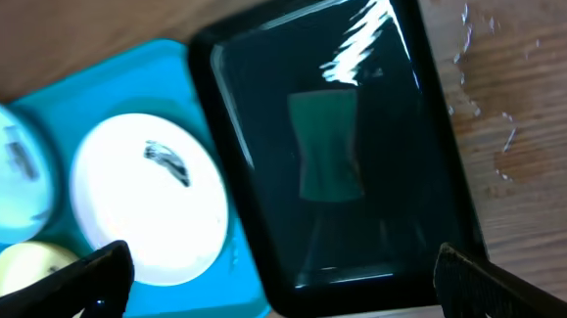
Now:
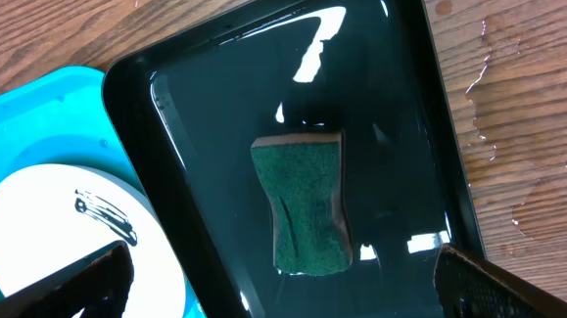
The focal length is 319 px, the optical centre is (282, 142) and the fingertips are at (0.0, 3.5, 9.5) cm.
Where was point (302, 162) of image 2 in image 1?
[326, 107]
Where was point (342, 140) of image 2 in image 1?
[356, 95]
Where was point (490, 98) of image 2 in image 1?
[472, 65]
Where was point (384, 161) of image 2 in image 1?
[389, 116]
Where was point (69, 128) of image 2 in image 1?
[150, 89]
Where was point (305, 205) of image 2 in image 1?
[327, 142]
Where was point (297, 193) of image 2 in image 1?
[321, 132]
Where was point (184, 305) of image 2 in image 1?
[223, 234]
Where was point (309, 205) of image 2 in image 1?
[330, 143]
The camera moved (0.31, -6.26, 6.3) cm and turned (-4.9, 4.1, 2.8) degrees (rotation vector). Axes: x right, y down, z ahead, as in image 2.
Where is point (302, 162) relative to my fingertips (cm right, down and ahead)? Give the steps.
Same point in image 1: (326, 107)
Lens distortion: small
Corrected for the turn = (326, 107) rotated by (4.9, -4.1, -2.8) degrees = (301, 78)
Parallax in y = 78 - 162 = -84 px
Pixels from centre = 78 - 142 = -64 px
Depth = (focal length * move down - pixels from centre * move ahead) / parallax = (319 * (-6.26) - (-64) * 6.3) / (-84) = (-1996.94 - (-403.2)) / (-84) = -1593.74 / (-84) = 19.0 cm
Right of the camera = (x - centre x) * depth / focal length = (302 - 282) * 19.0 / 319 = 1.2 cm
Down from the camera = (y - centre y) * depth / focal length = (162 - 142) * 19.0 / 319 = 1.2 cm
From the fingertips = (right, down, depth) - fingertips = (1.2, 1.2, 19.0) - (0.0, 3.5, 9.5) = (1.2, -2.3, 9.5) cm
Between the fingers? no
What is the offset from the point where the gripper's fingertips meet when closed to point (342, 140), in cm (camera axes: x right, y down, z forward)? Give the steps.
Same point in image 1: (356, 95)
Lens distortion: small
Corrected for the turn = (356, 95) rotated by (4.9, -4.1, -2.8) degrees = (330, 65)
Parallax in y = 65 - 140 = -75 px
Pixels from centre = 65 - 142 = -77 px
Depth = (focal length * move down - pixels from centre * move ahead) / parallax = (319 * (-6.26) - (-77) * 6.3) / (-75) = (-1996.94 - (-485.1)) / (-75) = -1511.84 / (-75) = 20.2 cm
Right of the camera = (x - centre x) * depth / focal length = (342 - 282) * 20.2 / 319 = 3.8 cm
Down from the camera = (y - centre y) * depth / focal length = (140 - 142) * 20.2 / 319 = -0.1 cm
From the fingertips = (right, down, depth) - fingertips = (3.8, -0.1, 20.2) - (0.0, 3.5, 9.5) = (3.8, -3.6, 10.7) cm
Between the fingers? no
